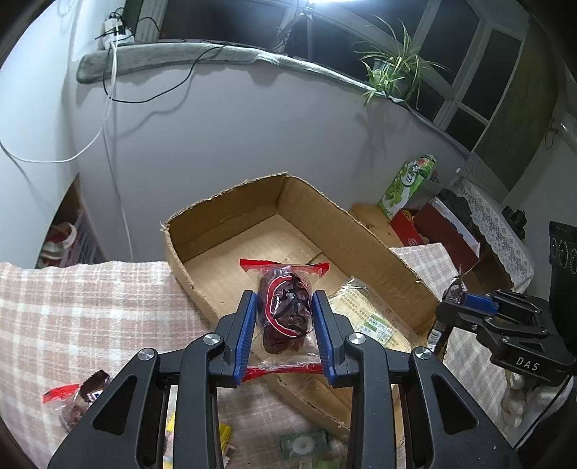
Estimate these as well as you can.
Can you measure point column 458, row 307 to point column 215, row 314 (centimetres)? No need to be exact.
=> 18 cm
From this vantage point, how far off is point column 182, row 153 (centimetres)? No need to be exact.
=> 50 cm
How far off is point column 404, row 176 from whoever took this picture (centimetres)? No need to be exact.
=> 76 cm
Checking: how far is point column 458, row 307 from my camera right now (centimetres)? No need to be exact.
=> 13 cm
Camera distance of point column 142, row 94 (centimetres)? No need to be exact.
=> 34 cm
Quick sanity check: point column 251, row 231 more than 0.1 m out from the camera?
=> yes
